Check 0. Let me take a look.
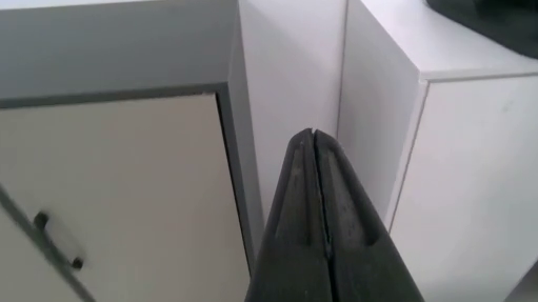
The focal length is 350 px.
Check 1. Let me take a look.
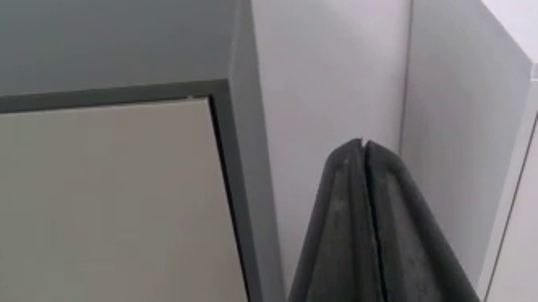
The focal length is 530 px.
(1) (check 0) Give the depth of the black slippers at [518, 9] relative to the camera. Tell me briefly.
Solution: Close to 36 centimeters.
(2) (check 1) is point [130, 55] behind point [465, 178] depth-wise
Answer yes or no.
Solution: No.
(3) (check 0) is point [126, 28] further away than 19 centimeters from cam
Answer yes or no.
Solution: Yes.
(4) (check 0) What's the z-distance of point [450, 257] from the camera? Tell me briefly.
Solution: Close to 49 centimeters.
